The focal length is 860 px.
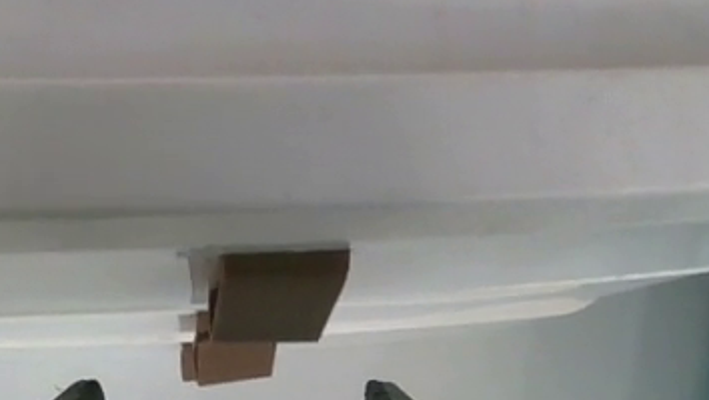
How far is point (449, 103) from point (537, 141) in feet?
0.038

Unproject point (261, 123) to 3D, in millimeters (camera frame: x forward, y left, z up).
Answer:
(104, 11, 9)

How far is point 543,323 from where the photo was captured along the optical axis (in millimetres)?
369

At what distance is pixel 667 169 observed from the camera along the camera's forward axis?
111mm

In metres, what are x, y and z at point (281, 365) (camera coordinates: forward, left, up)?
(0.340, 0.030, -0.066)

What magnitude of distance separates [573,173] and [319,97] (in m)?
0.032

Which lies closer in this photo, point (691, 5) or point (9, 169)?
point (9, 169)

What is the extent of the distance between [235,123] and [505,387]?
0.922 feet

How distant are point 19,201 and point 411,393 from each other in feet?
0.892

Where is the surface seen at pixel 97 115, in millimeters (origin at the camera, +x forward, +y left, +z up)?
(100, 30, 10)

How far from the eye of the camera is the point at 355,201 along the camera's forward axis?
104 mm

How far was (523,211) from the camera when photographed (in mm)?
113

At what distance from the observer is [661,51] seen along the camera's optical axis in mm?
118

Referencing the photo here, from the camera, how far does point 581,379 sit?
14.46 inches

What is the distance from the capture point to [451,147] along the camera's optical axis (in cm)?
10.8

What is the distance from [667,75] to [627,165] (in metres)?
0.015

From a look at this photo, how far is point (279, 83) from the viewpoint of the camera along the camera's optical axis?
105mm

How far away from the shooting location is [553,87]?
0.113 metres
